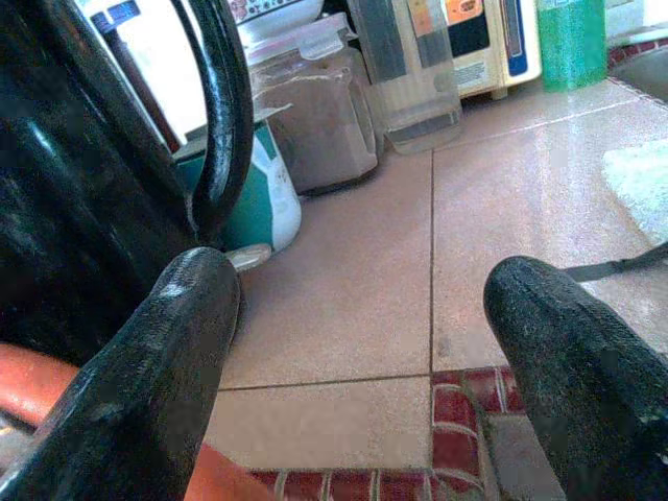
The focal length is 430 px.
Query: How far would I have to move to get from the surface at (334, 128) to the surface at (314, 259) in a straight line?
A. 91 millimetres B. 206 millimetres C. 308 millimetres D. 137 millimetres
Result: D. 137 millimetres
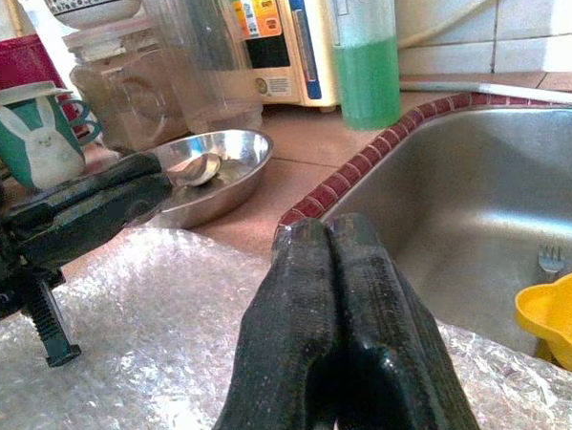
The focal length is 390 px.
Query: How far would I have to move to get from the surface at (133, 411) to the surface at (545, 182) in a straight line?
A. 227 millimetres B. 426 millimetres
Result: B. 426 millimetres
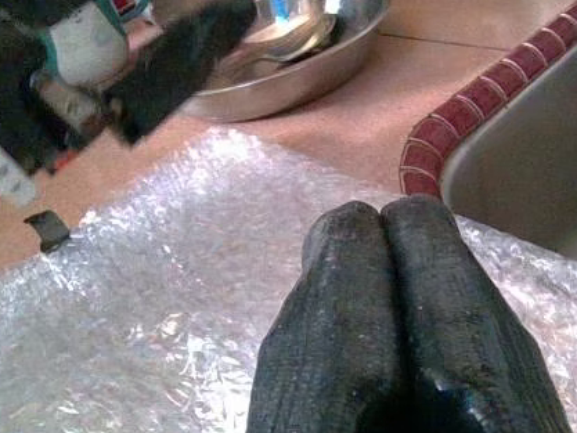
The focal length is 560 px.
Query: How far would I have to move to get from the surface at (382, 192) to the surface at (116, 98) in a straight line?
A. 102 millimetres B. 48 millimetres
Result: A. 102 millimetres
